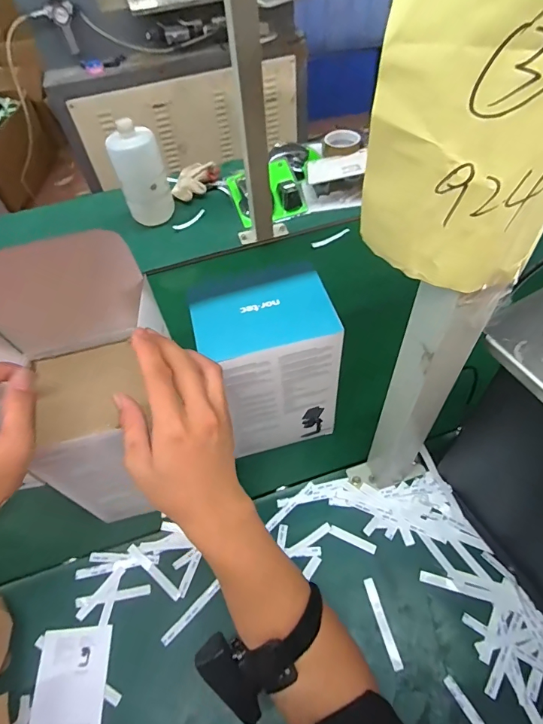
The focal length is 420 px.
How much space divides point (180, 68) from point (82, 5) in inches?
14.86

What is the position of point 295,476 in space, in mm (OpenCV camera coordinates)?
(35, 164, 605)

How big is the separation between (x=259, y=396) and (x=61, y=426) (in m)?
0.205

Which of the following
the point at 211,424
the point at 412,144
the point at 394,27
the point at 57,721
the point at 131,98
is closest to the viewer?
the point at 394,27

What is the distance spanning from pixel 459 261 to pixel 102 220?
2.975 feet

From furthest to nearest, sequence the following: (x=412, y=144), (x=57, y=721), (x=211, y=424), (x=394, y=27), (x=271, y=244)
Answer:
(x=271, y=244) > (x=57, y=721) > (x=211, y=424) > (x=412, y=144) > (x=394, y=27)

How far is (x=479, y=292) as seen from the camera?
0.854 ft

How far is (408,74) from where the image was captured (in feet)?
0.569

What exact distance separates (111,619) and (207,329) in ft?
1.171

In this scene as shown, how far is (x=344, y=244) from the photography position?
83.2 centimetres

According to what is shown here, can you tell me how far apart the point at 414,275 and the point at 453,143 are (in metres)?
0.084

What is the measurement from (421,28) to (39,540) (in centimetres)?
75.0

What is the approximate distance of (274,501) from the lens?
0.553 m

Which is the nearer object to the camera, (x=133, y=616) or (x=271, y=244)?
(x=133, y=616)

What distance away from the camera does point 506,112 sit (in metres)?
0.175

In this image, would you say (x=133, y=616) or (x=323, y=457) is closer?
(x=133, y=616)

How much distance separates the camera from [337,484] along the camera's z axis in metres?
0.559

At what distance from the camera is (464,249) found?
0.231 meters

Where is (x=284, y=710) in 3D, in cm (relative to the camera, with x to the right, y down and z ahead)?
(1.1, 30.2, 36.5)

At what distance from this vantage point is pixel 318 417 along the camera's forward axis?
56.4 cm

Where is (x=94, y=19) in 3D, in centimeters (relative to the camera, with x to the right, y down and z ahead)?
(-66.1, -127.8, 156.4)

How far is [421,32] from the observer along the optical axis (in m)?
0.162

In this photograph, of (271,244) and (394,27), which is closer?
(394,27)
